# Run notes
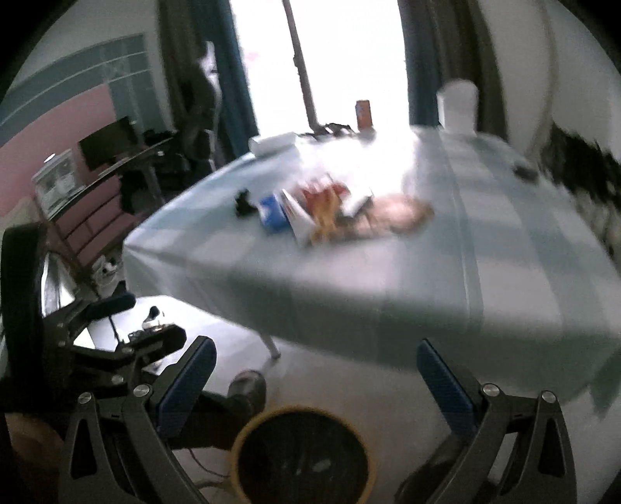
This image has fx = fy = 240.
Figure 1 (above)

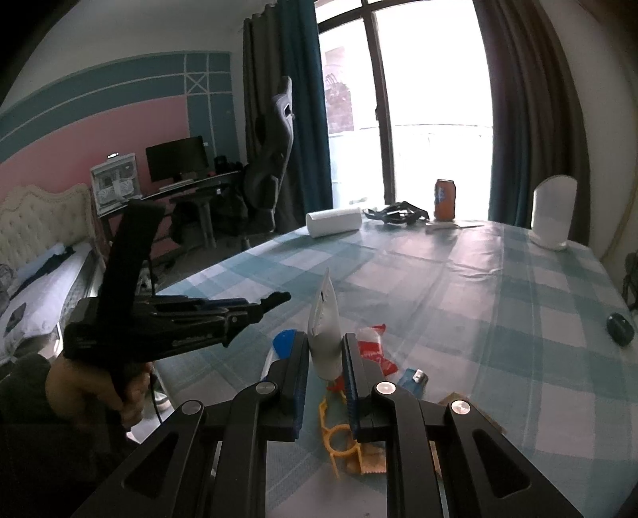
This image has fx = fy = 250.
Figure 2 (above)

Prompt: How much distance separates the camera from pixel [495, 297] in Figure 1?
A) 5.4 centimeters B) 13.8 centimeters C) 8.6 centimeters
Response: B) 13.8 centimeters

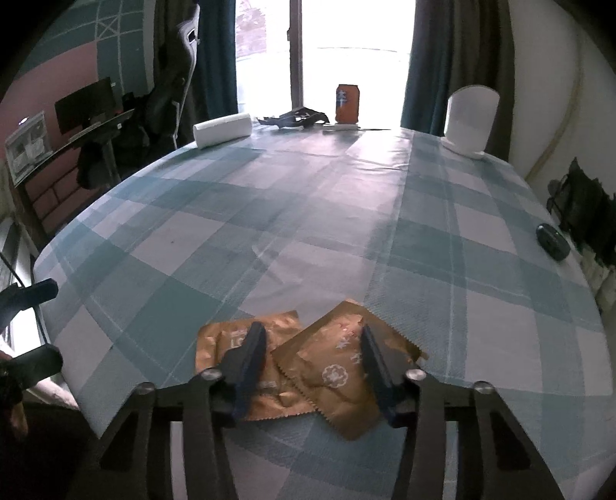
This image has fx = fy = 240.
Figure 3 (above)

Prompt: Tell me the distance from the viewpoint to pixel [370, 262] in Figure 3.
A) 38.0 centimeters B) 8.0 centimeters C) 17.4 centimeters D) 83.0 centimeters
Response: C) 17.4 centimeters

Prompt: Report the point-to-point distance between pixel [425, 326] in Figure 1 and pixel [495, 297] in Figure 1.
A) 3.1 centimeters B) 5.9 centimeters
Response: B) 5.9 centimeters

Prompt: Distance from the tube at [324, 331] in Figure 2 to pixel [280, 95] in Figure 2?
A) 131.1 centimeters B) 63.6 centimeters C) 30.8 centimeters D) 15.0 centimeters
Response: A) 131.1 centimeters

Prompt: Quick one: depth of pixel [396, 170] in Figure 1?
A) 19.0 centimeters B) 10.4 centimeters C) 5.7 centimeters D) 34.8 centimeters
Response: D) 34.8 centimeters

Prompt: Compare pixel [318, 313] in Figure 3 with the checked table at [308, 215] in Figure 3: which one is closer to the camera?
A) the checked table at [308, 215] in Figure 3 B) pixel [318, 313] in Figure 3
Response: B) pixel [318, 313] in Figure 3

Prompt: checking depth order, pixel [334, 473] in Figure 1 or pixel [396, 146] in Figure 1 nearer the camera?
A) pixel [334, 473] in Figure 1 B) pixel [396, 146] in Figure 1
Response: A) pixel [334, 473] in Figure 1

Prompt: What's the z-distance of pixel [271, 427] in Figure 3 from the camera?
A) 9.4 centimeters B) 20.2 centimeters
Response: A) 9.4 centimeters

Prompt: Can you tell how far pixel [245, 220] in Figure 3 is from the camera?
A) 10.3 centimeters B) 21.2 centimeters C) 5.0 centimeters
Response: B) 21.2 centimeters

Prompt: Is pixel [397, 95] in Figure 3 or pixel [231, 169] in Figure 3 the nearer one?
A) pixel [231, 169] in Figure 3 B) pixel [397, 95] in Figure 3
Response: A) pixel [231, 169] in Figure 3

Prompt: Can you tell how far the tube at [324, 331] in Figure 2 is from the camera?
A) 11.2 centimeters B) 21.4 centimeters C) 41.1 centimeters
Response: A) 11.2 centimeters

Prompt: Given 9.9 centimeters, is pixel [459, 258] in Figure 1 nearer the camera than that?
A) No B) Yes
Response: A) No

